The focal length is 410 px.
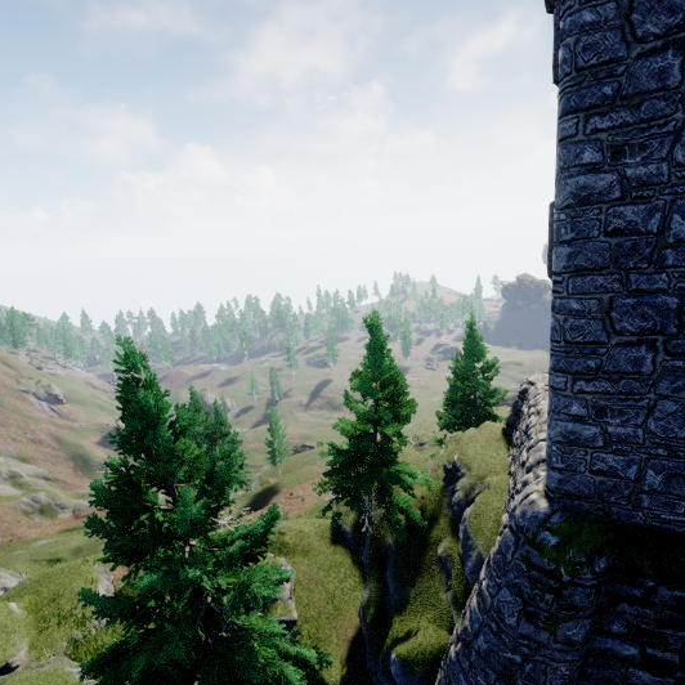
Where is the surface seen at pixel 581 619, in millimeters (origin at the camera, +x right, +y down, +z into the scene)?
(5203, 6058, 8762)

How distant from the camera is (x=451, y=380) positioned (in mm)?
34406

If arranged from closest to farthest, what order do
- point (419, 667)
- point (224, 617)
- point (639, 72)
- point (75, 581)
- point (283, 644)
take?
point (639, 72) → point (224, 617) → point (283, 644) → point (419, 667) → point (75, 581)

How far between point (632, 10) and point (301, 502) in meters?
45.8

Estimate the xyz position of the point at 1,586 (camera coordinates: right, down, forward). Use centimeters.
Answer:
(-2241, 1611, 2614)

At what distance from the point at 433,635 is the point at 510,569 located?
17.1 feet

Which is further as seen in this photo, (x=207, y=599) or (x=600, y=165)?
(x=207, y=599)

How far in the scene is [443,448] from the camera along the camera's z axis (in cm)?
2190

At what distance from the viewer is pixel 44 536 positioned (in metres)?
52.3

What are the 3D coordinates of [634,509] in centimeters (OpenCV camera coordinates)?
(621, 357, 869)

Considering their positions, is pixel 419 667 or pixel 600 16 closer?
pixel 600 16

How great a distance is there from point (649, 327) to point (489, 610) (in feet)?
24.7

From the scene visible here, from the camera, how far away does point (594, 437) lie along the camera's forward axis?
8.74 meters

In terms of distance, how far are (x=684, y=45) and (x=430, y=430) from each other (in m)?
63.8

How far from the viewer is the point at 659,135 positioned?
728cm

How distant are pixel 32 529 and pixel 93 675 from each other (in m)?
54.8

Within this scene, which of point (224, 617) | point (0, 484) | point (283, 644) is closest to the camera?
point (224, 617)

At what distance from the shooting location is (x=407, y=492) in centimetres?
1741

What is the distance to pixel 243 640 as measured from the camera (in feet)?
29.2

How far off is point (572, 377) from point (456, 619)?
9.32 metres

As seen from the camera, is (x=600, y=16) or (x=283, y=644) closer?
(x=600, y=16)

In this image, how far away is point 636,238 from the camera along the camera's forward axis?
7712 mm

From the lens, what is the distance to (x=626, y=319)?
804 cm
